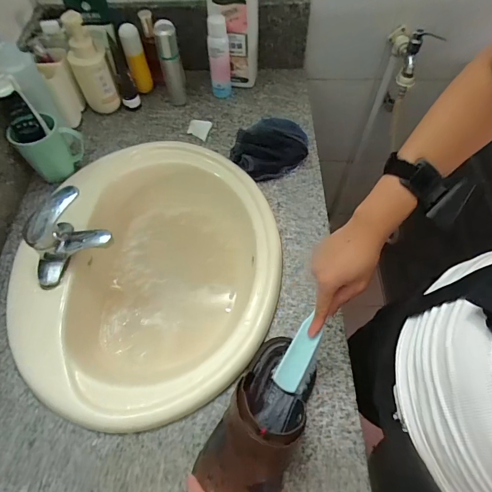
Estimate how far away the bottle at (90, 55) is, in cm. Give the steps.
Opposite edges: (68, 9), (110, 113)
Physical size ≈ 23.4 cm
Apparent size = √((110 − 68)² + (113 − 9)²) = 112 px
Focal length ≈ 360 px
Depth = focal length × physical size ÷ apparent size = 360 × 23.4 ÷ 112 = 75.2 cm
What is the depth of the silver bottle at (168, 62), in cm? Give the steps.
Opposite edges: (162, 19), (179, 106)
Physical size ≈ 19.0 cm
Apparent size = √((179 − 162)² + (106 − 19)²) = 89 px
Depth = focal length × physical size ÷ apparent size = 360 × 19.0 ÷ 89 = 76.9 cm
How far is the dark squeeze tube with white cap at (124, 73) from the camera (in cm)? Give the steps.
Opposite edges: (110, 35), (133, 110)
Physical size ≈ 17.2 cm
Apparent size = √((133 − 110)² + (110 − 35)²) = 78 px
Depth = focal length × physical size ÷ apparent size = 360 × 17.2 ÷ 78 = 79.4 cm
